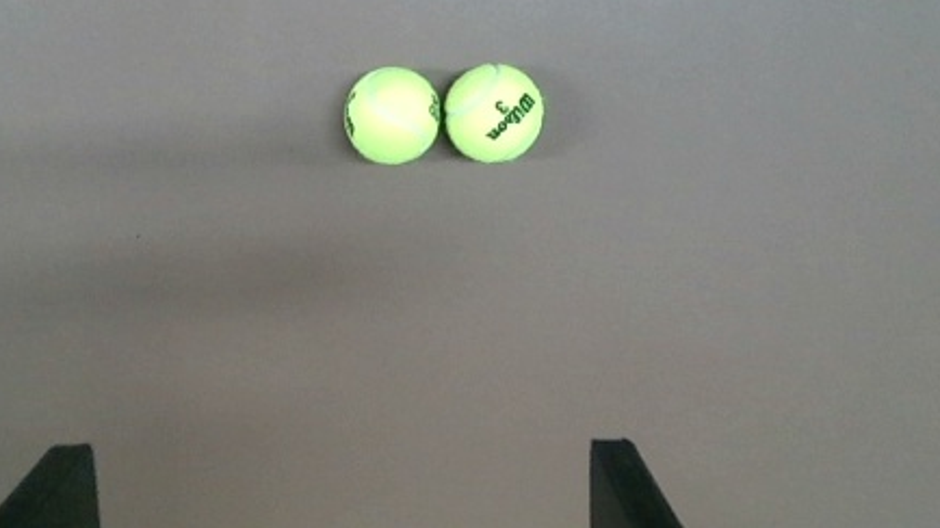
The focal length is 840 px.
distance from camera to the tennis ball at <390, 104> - 56 cm
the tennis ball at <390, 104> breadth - 7 cm
